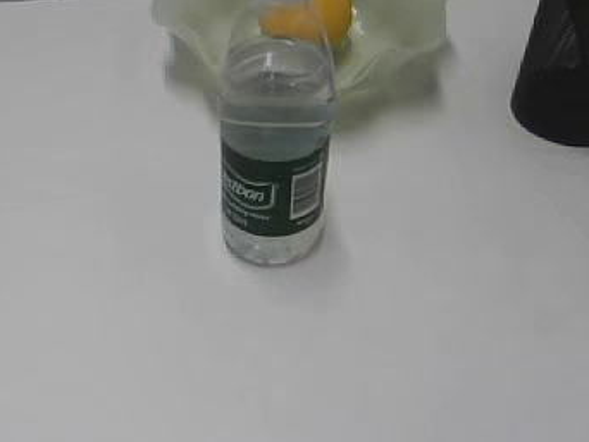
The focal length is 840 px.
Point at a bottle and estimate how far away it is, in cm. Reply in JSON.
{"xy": [278, 73], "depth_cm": 40.1}
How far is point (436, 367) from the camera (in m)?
0.432
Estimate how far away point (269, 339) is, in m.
0.447
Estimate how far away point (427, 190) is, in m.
0.523
